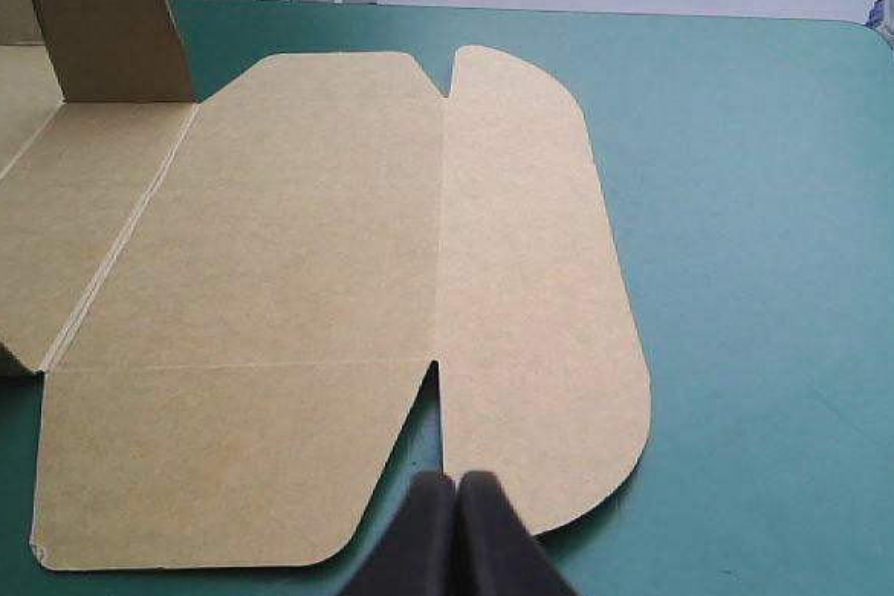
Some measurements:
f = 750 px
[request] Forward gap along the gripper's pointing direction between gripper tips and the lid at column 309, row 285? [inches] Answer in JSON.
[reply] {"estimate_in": 10.9}
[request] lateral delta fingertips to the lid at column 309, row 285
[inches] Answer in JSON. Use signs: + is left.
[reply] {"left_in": 2.9}
